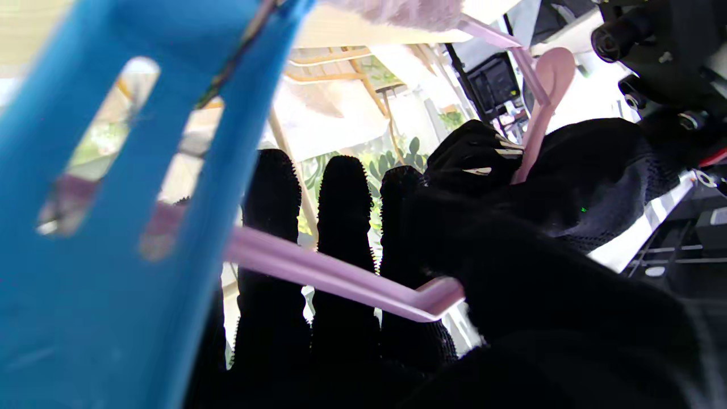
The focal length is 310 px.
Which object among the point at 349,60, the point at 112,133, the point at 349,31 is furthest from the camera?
the point at 349,60

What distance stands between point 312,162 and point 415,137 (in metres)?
0.298

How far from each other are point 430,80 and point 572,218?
31.83 inches

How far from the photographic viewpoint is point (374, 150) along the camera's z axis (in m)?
0.735

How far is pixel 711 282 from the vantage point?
3400 mm

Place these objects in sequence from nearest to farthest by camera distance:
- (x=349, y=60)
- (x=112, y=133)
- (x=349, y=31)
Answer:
(x=112, y=133), (x=349, y=31), (x=349, y=60)

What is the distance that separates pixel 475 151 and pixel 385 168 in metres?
0.557

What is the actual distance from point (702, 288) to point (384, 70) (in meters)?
4.745

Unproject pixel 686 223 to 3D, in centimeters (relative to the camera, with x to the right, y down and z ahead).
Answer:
(462.7, 23.7, 420.1)

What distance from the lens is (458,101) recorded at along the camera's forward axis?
0.887 m

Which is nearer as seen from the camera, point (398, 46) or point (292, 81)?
point (292, 81)

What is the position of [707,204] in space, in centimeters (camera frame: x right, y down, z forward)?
(481.4, -2.9, 410.4)

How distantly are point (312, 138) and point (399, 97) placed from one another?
0.913 ft

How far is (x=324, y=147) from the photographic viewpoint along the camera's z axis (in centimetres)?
67.5

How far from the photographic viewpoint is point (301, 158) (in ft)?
2.097

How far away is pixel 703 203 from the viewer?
13.558 ft

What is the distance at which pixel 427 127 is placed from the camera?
818mm

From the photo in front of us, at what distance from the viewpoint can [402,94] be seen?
79.9cm

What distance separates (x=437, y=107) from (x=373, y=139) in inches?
9.32

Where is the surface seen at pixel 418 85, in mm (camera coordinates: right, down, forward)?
(177, -322, 826)

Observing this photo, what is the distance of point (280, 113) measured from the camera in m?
0.641

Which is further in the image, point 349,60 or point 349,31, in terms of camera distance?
point 349,60

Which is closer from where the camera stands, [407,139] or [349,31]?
[349,31]
